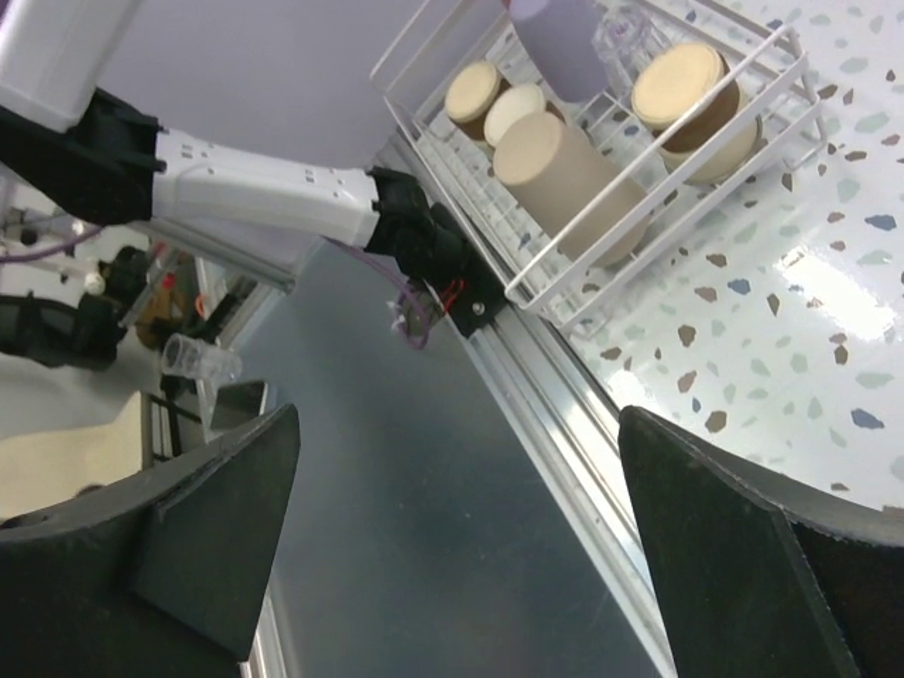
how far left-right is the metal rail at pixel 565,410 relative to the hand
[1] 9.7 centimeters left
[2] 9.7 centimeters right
[2]
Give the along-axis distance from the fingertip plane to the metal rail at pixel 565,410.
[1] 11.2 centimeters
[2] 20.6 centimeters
[2]
